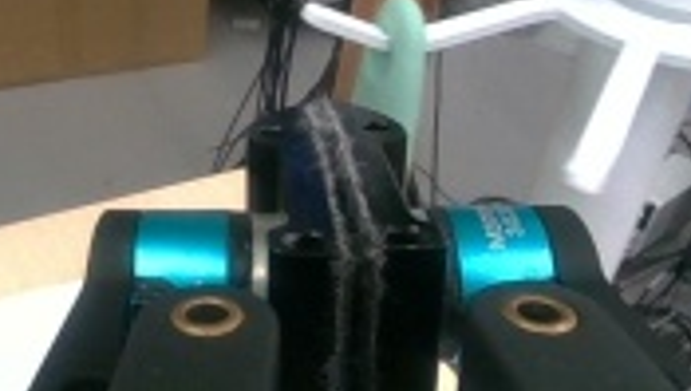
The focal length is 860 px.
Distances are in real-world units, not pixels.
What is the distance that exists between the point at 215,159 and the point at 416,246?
177.2cm

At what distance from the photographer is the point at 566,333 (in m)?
0.071

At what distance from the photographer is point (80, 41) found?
6.410 feet

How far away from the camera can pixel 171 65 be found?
2.094 meters

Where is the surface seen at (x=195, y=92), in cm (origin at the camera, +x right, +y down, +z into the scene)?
(-36.1, -24.6, 201.7)

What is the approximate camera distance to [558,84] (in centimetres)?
231.2

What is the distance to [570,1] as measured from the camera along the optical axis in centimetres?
13.1

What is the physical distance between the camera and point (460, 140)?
2.058 m

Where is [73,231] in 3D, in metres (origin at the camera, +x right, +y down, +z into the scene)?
(-0.227, 0.030, 0.693)

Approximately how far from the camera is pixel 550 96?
88.94 inches

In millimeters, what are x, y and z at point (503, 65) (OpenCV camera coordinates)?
(414, -353, 2366)

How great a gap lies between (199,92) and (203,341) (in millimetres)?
2000

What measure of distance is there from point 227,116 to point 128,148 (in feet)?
0.844

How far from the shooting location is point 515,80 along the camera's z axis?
2298mm

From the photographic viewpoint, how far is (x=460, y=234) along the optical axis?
0.291 feet

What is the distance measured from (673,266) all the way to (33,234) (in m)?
1.325
